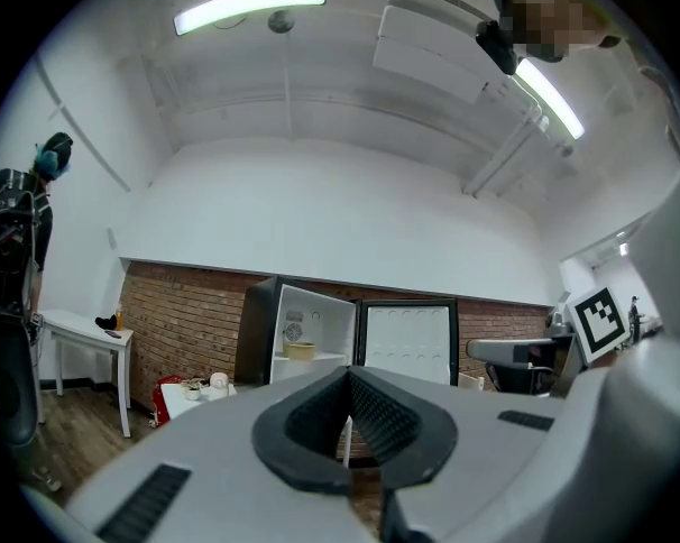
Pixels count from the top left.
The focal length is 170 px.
Q1. Determine the distance from pixel (218, 279) to the container at (300, 350).
1. 161 cm 2. 113 cm 3. 55 cm 4. 79 cm
A1. 2. 113 cm

Q2. Depth estimate for the container at (300, 350), please.
1. 236 cm 2. 110 cm 3. 51 cm
A2. 3. 51 cm

Q3. Depth of pixel (329, 286) from the viewer?
1. 58 cm 2. 27 cm 3. 126 cm
A3. 3. 126 cm

Q4. In the actual world, pixel (341, 300) is how far from pixel (245, 379)?
1. 49 cm 2. 193 cm 3. 98 cm 4. 382 cm
A4. 1. 49 cm

